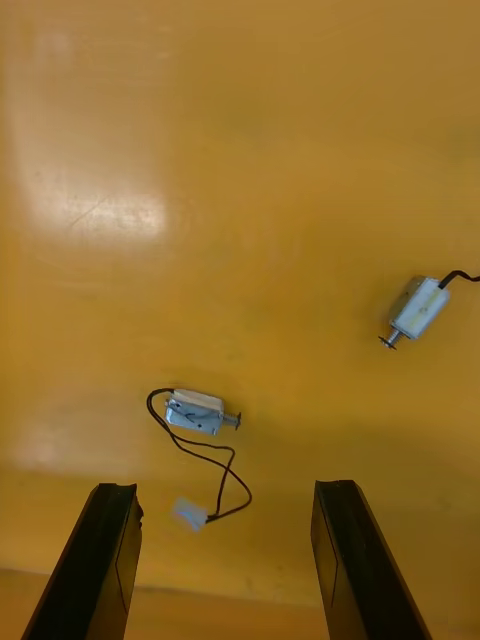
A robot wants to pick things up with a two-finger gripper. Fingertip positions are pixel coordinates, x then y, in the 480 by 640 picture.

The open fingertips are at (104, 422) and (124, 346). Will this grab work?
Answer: No

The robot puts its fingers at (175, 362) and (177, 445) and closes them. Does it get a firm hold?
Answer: Yes

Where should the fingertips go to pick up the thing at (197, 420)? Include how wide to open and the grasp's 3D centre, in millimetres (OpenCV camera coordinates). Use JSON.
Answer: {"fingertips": [[185, 443], [205, 367]], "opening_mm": 33, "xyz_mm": [-14, 37, 154]}

